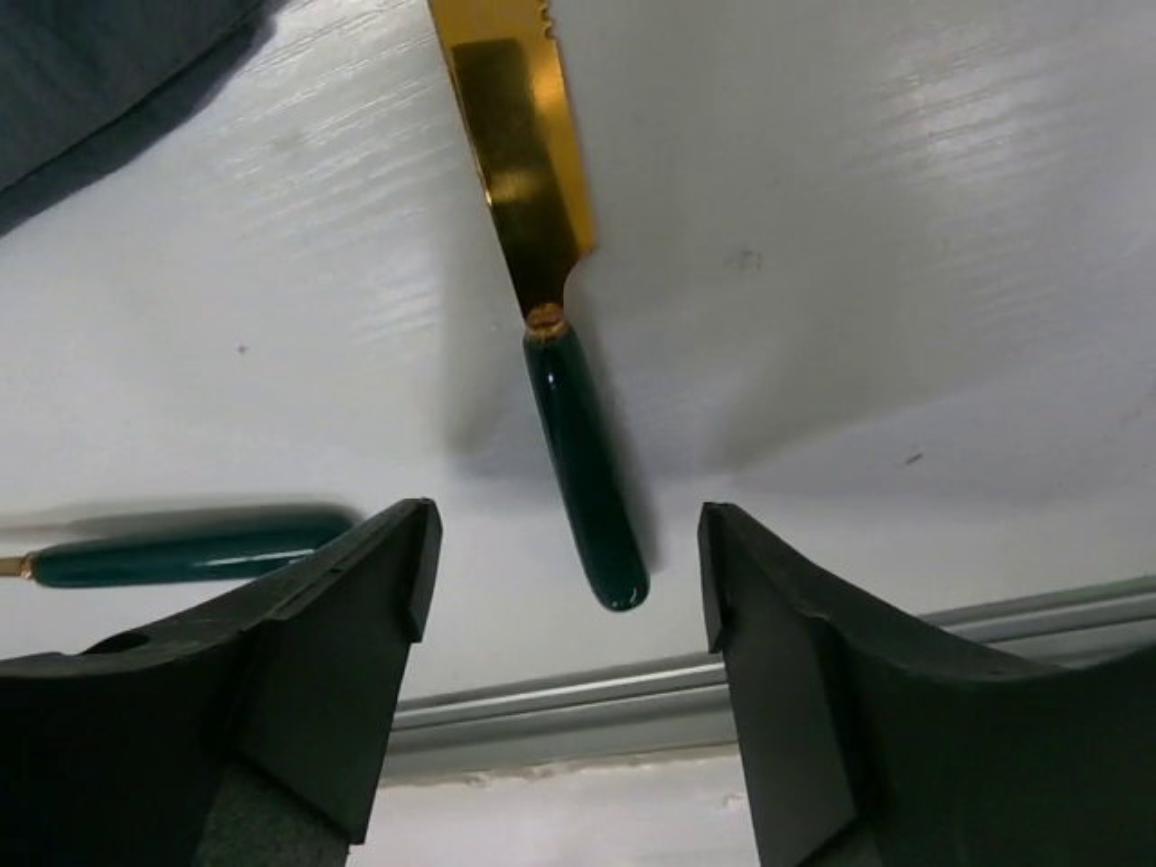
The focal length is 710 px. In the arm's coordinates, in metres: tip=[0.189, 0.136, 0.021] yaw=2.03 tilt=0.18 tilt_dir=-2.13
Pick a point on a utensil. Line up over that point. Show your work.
Utensil: at (499, 46)
Where the gripper would land: (569, 498)
Gap right in the image ≈ -0.009 m
Gap up in the image ≈ 0.088 m
Image right, in the arm's axes = (cos(yaw), sin(yaw)) = (cos(2.03), sin(2.03)) = (-0.443, 0.896)
Image up, in the arm's axes = (-sin(yaw), cos(yaw)) = (-0.896, -0.443)
Move = gap right × image right + gap up × image up = -0.009 × (-0.443, 0.896) + 0.088 × (-0.896, -0.443) = (-0.075, -0.047) m
New position = tip + move = (0.189, 0.136) + (-0.075, -0.047) = (0.114, 0.089) m
Length of the move = √((-0.075)² + (-0.047)²) = 0.089 m
Lined up before the move (within 0.02 m)? 0.089 ≥ 0.02, so no
